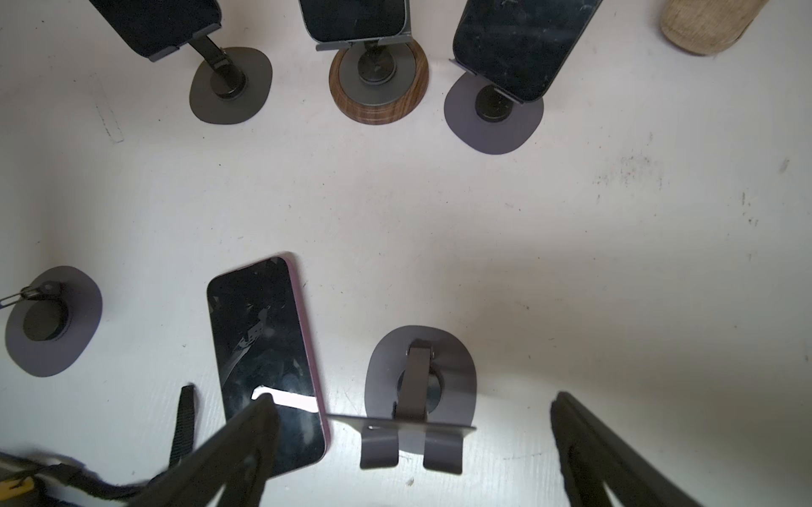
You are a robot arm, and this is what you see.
Please report the left/right offset of the round black phone stand located at (495, 124) from the gripper. [inches] No need to be exact. Don't use digits. Answer: right by three inches
How far forward must the end effector still travel before its fingertips draw even with the round black phone stand located at (495, 124)? [inches] No need to be exact. Don't use digits. Answer: eight inches
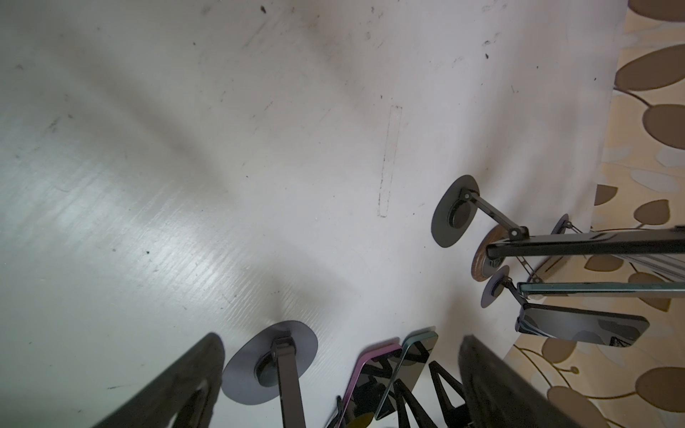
Please report the left/right offset of the phone located at (417, 346) from the gripper. [inches] No need to be exact. Don't use digits. Answer: right by four inches
How far forward must the end effector still travel before its fingertips draw even with the phone located at (417, 346)? [inches] No need to be exact. Don't use digits. Answer: six inches
